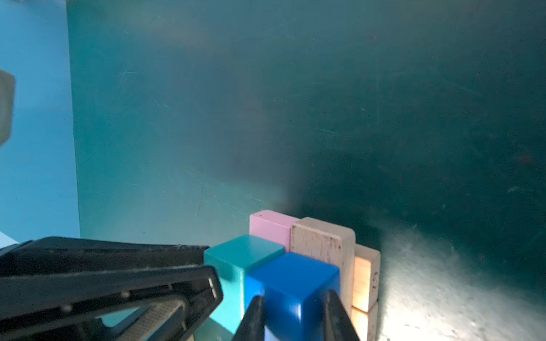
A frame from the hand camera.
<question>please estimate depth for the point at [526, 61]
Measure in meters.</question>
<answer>0.08 meters.</answer>
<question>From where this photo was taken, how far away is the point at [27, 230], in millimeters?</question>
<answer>514 millimeters.</answer>
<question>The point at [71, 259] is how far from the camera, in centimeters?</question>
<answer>11 centimeters.</answer>
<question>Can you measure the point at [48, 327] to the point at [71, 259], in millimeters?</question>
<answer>35 millimeters.</answer>
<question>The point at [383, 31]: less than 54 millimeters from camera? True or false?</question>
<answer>False.</answer>
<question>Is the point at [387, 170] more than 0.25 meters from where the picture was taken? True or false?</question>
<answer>False.</answer>
